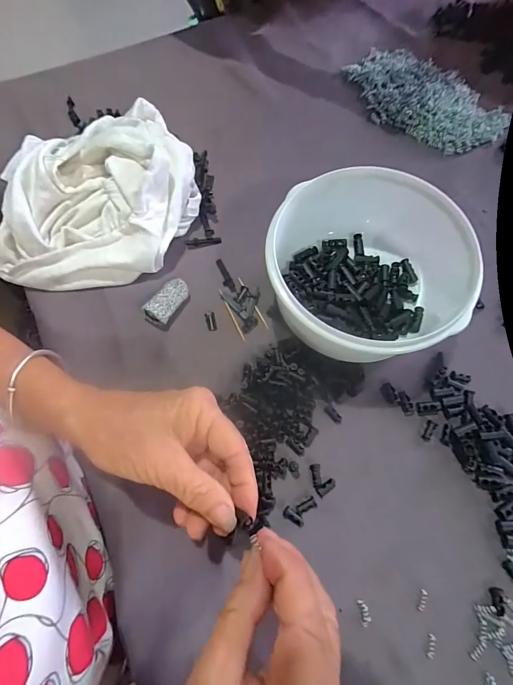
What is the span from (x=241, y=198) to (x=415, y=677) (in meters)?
0.432

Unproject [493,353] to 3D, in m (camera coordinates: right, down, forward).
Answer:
(0.216, 0.010, 0.317)

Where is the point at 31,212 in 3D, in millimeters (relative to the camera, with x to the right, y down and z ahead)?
(-217, -126, 337)

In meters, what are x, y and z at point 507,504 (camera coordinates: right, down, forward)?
(0.195, 0.125, 0.270)

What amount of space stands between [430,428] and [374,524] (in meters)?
0.091

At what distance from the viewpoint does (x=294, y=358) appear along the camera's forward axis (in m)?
0.312

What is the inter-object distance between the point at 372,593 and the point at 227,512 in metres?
0.143

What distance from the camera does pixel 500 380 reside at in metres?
0.307

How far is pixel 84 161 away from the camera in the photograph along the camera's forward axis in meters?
0.341

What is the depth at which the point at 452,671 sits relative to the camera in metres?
0.238

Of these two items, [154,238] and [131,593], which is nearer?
[131,593]

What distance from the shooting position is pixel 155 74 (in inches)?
16.57

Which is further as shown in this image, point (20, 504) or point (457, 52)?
point (457, 52)

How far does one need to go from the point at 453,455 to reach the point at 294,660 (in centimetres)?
21.2

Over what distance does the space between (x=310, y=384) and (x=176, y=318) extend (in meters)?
0.139

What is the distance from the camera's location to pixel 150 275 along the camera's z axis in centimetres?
34.2

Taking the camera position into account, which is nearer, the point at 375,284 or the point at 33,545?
the point at 33,545

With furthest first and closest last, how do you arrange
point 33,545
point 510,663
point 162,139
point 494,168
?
1. point 494,168
2. point 162,139
3. point 510,663
4. point 33,545

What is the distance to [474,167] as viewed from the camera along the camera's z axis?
385 mm

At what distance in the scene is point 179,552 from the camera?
268mm

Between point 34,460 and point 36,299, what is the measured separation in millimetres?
179

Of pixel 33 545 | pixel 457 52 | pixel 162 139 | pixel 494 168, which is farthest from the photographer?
pixel 457 52

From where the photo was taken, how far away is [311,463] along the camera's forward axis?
289 mm
